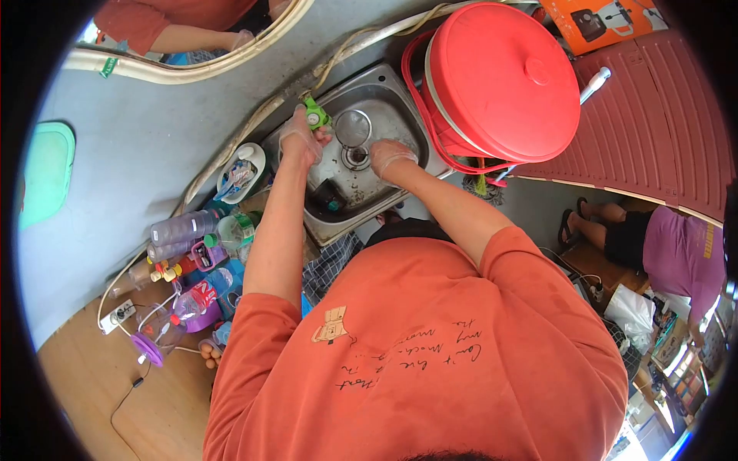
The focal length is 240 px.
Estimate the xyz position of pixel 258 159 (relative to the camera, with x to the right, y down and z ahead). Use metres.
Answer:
(-0.337, -0.215, 0.563)

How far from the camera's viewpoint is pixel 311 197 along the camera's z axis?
0.724 m

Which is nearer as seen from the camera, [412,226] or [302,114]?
[302,114]

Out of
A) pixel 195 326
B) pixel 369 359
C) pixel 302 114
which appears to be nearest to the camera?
pixel 369 359

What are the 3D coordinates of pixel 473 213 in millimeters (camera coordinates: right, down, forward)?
(144, -39, 350)

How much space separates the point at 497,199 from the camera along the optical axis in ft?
4.439

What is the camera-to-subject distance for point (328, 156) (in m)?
0.796

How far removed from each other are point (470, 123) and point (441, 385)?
0.415 metres

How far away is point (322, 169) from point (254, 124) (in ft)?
1.172

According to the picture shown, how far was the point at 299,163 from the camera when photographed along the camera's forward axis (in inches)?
14.66

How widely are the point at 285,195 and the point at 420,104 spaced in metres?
0.408

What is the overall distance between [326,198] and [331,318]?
0.557m

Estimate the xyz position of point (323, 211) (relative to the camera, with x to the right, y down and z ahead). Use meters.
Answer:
(-0.188, -0.085, 0.752)

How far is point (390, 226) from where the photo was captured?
1.886 ft

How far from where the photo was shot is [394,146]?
46.8cm

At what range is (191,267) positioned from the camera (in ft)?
2.097

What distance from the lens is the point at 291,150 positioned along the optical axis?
36.2 cm

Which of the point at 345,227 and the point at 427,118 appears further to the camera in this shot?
the point at 345,227

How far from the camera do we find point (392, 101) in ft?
2.191

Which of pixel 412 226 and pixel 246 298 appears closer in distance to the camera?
pixel 246 298

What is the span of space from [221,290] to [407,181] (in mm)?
743

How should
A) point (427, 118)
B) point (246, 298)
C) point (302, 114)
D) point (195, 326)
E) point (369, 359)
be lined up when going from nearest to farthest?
point (369, 359) < point (246, 298) < point (302, 114) < point (427, 118) < point (195, 326)

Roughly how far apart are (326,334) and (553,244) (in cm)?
179.2
